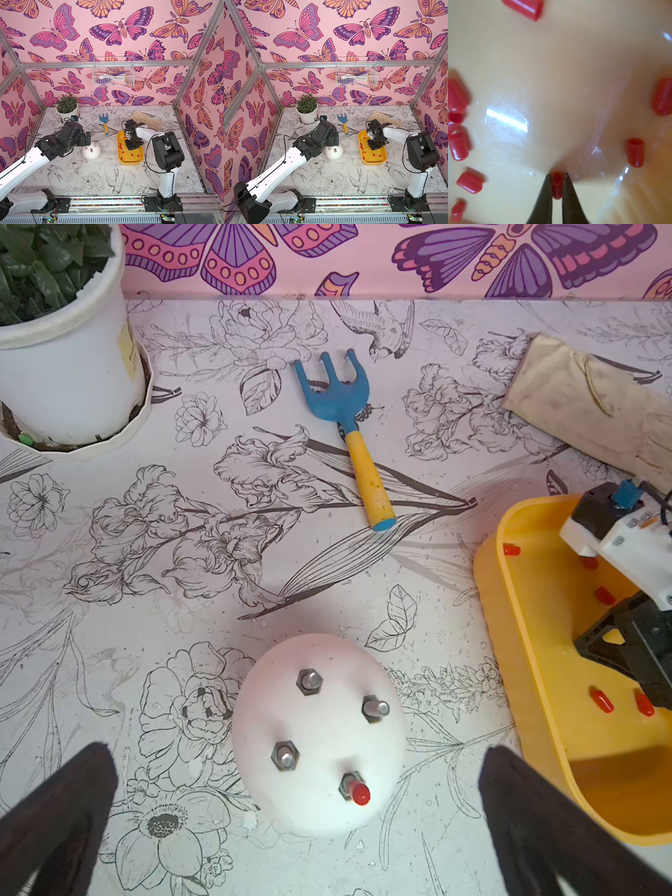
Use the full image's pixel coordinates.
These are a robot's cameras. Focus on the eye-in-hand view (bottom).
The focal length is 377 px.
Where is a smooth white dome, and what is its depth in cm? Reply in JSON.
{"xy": [321, 810], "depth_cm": 20.8}
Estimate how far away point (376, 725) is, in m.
0.22
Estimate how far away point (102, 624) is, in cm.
33.1
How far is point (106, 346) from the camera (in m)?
0.31
